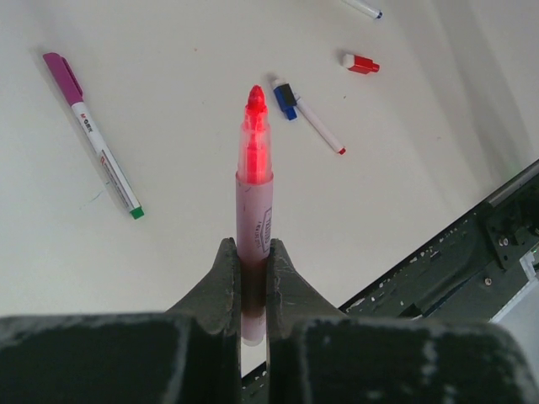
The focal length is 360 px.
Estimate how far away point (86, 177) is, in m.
0.280
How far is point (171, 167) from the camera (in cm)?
30.6
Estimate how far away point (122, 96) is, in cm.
29.7
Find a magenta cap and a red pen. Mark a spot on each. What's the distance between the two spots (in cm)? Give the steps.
Magenta cap: pixel (56, 62), depth: about 27.3 cm
Red pen: pixel (254, 172), depth: about 9.8 cm
Offset across the image: about 18.2 cm
Depth offset = 27.3 - 9.8 = 17.5 cm
Total distance = sqrt(offset across the image^2 + depth offset^2) = sqrt(18.2^2 + 17.5^2) = 25.2 cm
